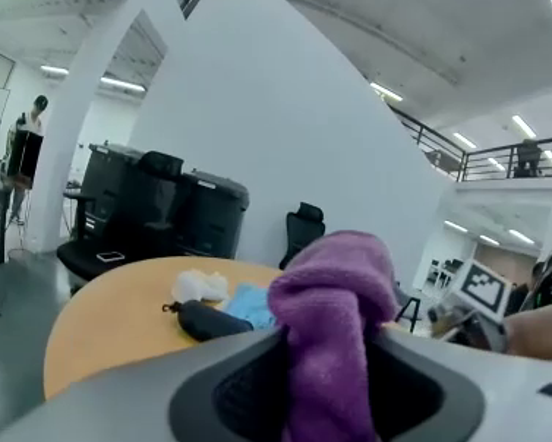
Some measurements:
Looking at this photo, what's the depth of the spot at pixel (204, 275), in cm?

About 59.1 cm from the camera.

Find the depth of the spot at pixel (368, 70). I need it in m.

That's 4.919 m.

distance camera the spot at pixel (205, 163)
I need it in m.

It's 2.367 m away.

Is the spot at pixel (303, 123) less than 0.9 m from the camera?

no

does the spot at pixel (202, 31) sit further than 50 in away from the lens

yes

